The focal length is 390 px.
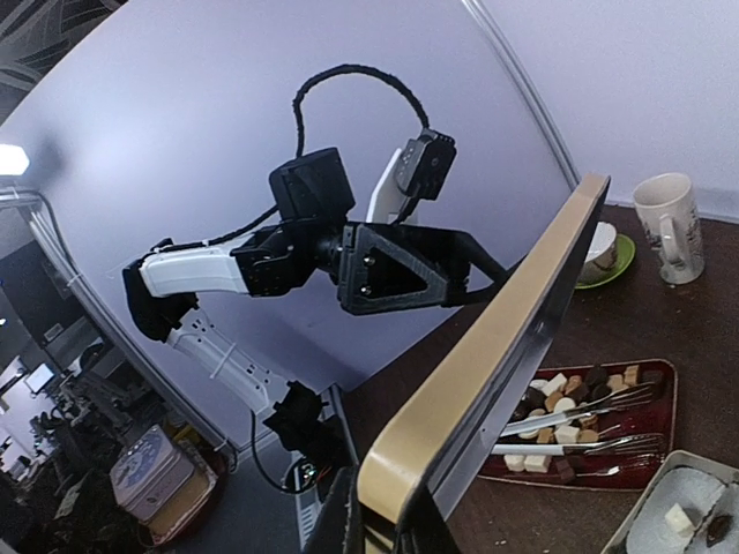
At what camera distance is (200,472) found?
0.714m

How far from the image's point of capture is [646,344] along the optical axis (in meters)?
0.417

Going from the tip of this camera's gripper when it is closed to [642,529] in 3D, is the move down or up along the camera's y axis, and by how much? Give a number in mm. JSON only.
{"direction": "down", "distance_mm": 172}

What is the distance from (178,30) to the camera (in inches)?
23.33

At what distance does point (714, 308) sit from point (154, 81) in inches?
38.67

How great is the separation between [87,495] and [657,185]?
3524mm

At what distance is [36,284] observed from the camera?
26.68 inches

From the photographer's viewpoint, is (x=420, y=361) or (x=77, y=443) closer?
(x=420, y=361)

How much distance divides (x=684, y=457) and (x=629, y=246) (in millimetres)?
411

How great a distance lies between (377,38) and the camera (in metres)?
0.688

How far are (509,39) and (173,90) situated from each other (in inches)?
27.73

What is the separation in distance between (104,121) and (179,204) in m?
0.239

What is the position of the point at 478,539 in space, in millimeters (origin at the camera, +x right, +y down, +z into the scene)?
(113, 289, 350)

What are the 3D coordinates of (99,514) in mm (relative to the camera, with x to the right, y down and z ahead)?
(-2105, 1836, 2086)

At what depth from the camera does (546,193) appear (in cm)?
84.6

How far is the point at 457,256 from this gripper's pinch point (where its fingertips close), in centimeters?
24.9

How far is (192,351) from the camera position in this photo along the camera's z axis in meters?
0.522

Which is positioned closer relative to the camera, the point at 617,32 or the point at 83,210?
the point at 617,32

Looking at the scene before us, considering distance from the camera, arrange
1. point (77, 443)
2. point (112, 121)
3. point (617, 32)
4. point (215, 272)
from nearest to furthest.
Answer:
point (215, 272)
point (617, 32)
point (112, 121)
point (77, 443)

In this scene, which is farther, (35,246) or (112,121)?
(35,246)

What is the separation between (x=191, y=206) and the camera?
676 mm

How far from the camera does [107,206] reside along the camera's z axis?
634mm

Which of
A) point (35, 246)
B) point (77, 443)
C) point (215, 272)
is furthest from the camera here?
point (77, 443)

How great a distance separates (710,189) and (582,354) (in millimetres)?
381

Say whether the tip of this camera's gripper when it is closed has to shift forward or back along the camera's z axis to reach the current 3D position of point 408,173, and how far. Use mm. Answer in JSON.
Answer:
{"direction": "forward", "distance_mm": 197}

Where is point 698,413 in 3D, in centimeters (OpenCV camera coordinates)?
(34.0, 14.7, 29.6)

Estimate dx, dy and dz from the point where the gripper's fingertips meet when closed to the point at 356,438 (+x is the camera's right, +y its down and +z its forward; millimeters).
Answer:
(-34, 226, 540)
